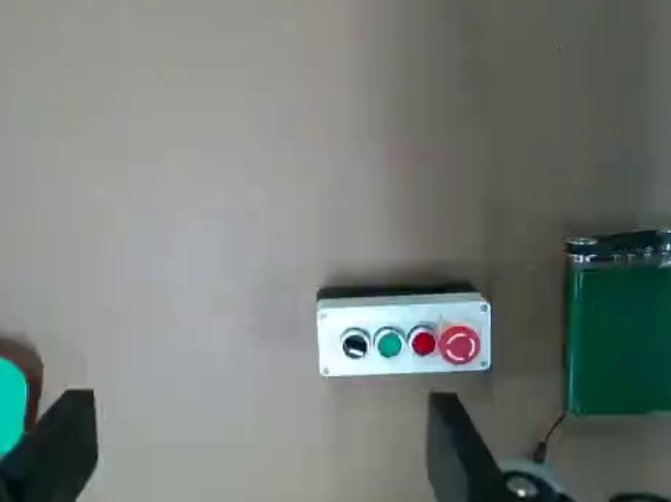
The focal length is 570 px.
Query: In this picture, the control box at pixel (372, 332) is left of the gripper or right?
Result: Right.
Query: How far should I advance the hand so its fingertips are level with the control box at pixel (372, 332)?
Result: 39.3 cm.
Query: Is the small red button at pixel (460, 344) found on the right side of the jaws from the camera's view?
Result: Yes.
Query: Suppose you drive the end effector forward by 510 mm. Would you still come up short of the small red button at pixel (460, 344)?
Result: No.
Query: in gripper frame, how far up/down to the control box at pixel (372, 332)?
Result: 11.4 cm down.
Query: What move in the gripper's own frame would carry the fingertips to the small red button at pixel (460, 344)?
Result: 16.0 cm right, 12.0 cm down, 38.0 cm forward.
